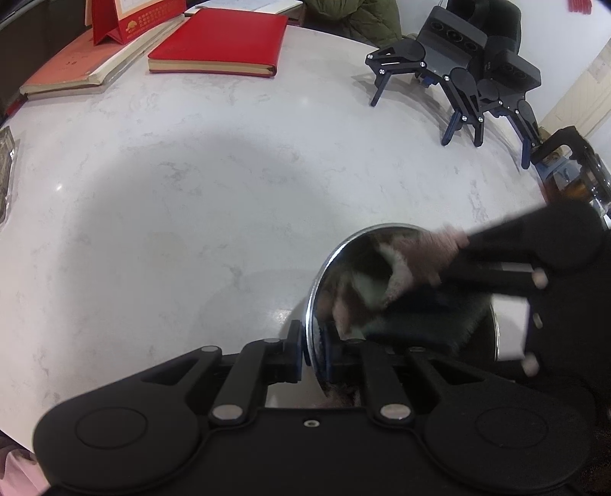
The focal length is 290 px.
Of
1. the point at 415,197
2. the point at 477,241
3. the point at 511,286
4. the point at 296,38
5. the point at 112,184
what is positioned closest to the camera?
the point at 511,286

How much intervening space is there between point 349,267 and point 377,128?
0.232 meters

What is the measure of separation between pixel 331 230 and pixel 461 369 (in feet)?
0.558

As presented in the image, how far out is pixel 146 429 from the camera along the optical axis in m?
0.046

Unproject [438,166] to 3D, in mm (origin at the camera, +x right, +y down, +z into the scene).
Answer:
(154, -116, 308)

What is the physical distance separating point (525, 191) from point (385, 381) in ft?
1.503

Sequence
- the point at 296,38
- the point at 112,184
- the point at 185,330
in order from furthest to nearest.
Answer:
the point at 296,38 → the point at 112,184 → the point at 185,330

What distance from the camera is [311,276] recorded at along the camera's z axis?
211 millimetres

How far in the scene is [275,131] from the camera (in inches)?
10.45

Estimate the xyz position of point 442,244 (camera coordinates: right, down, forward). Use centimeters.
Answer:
(7.3, -1.0, 14.7)

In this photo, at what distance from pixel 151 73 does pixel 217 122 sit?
6.31 inches

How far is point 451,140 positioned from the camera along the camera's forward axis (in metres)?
0.345

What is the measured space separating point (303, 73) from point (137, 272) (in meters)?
0.327

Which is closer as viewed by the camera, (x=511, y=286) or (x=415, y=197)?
(x=511, y=286)

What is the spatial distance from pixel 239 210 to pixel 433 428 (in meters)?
0.203

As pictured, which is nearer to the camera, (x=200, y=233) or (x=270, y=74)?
(x=200, y=233)

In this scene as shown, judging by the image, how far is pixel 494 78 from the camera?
0.319m

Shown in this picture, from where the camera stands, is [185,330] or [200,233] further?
[200,233]

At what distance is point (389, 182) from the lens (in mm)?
273

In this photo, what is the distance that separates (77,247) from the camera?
0.171m

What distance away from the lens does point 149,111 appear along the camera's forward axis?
0.243 meters

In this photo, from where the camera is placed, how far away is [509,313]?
0.246 metres

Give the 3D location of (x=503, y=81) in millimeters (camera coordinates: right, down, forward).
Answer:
(315, -296, 316)
